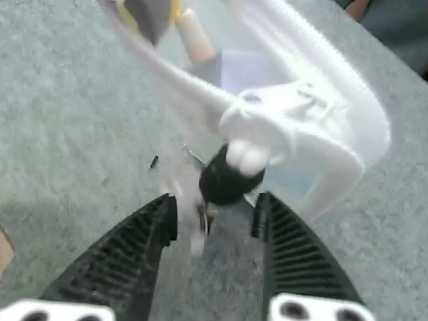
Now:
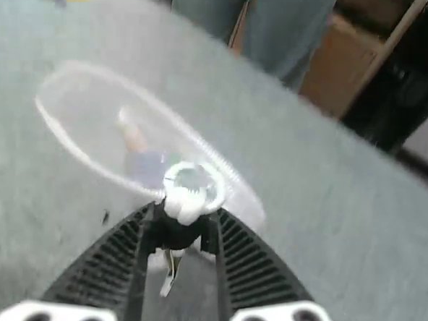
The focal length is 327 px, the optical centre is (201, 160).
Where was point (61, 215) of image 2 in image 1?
[108, 152]
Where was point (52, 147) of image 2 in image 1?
[103, 75]
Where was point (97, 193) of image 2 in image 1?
[148, 133]
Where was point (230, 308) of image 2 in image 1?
on the gripper
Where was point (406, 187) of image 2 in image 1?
out of view
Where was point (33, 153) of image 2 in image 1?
[83, 81]
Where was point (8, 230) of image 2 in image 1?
[52, 161]
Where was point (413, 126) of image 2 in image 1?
out of view
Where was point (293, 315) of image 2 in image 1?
on the gripper
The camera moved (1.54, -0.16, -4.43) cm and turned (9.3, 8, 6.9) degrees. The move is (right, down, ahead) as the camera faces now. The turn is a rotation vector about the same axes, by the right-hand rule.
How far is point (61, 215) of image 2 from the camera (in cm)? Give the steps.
Match in image 1: (108, 152)
Lens distortion: small
Without the rotation = (108, 152) rotated by (-9.3, -8, -6.9) degrees = (58, 221)
Disparity in y = 221 − 215 = 6 px, too small to triangulate
Depth by eye ≈ 30.5 cm
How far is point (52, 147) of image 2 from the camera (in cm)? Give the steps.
Match in image 1: (103, 75)
Lens distortion: small
Without the rotation = (103, 75) rotated by (-9.3, -8, -6.9) degrees = (47, 142)
Disparity in x = 47 − 52 = -5 px, too small to triangulate
Depth by eye ≈ 34.8 cm
